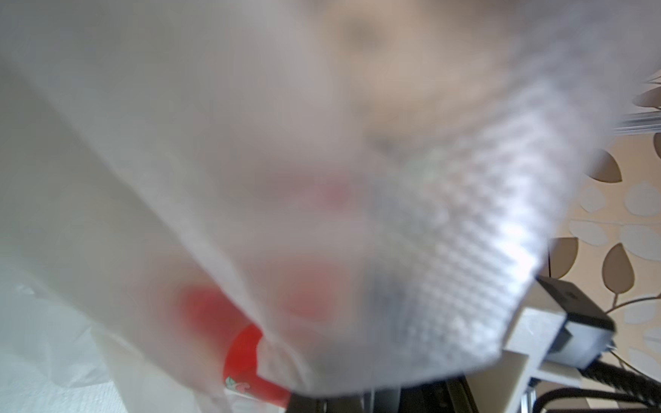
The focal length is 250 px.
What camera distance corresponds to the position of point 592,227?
63.9 cm

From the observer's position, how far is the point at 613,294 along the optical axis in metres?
0.597

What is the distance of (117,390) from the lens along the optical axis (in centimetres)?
20.2

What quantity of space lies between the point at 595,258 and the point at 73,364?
0.941 m

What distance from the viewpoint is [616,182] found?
0.643m

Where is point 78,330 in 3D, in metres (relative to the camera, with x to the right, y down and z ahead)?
(-0.186, 0.086, 0.182)

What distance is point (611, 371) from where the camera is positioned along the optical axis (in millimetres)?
141

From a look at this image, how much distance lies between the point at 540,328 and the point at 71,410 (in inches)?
12.27

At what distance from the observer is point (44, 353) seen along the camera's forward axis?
167 mm

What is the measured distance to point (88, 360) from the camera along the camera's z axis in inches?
7.37

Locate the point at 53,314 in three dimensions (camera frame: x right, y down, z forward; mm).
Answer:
(-191, 70, 170)

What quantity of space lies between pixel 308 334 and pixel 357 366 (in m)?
0.018

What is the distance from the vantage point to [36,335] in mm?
163

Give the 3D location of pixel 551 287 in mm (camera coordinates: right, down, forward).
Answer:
(125, 43, 146)

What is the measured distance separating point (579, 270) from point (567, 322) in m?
0.699

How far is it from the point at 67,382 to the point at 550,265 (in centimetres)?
88.5

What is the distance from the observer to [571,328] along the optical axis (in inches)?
5.29
